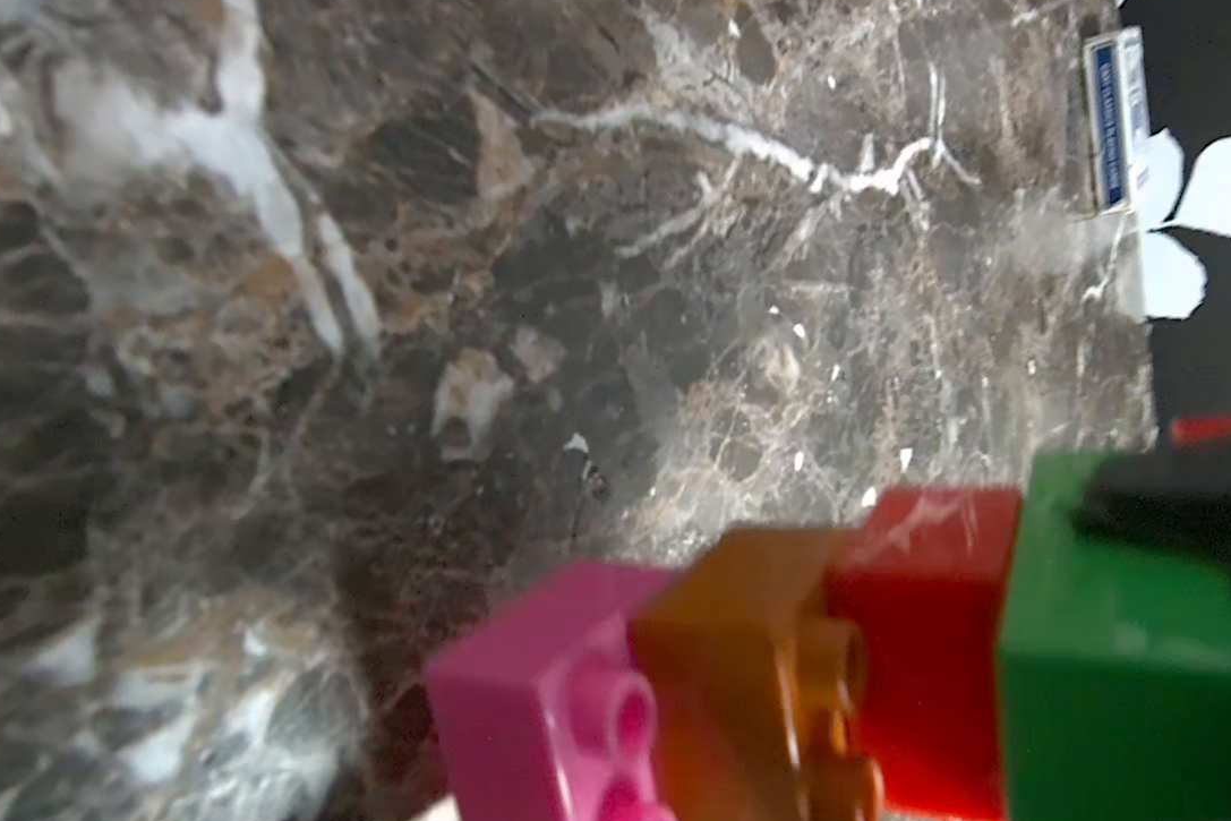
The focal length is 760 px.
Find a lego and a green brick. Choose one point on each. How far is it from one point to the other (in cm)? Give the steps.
Lego: at (543, 701), depth ≈ 8.1 cm
Green brick: at (1131, 664), depth ≈ 6.6 cm
Offset in the image plane ≈ 5.3 cm
Depth offset = 8.1 − 6.6 = 1.5 cm
Distance = √(offset in the image plane² + depth offset²) = √(5.3² + 1.5²) = 5.5 cm
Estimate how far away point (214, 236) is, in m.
0.087
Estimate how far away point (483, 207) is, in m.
0.115
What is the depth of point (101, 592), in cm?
7.8
